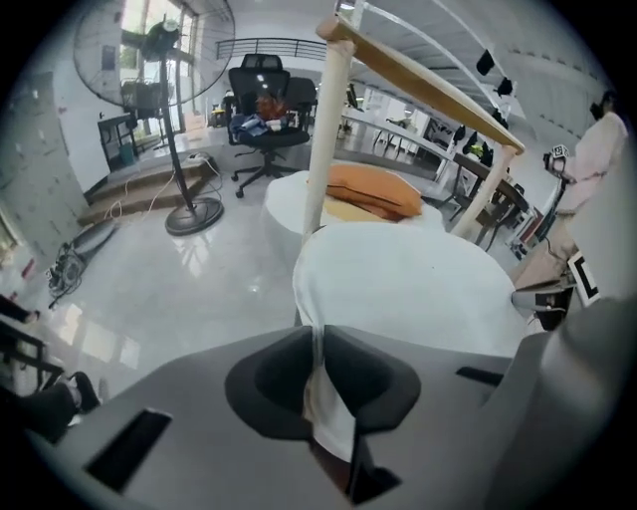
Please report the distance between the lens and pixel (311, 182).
It's about 209 millimeters away.

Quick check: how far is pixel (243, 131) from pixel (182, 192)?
Around 555 millimeters.

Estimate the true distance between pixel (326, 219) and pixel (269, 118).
It comes to 942 millimeters.

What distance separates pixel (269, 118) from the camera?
Around 838 millimeters.

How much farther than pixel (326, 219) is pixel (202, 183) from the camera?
Just about 612 millimeters.

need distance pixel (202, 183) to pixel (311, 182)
They're about 1548 millimeters apart.

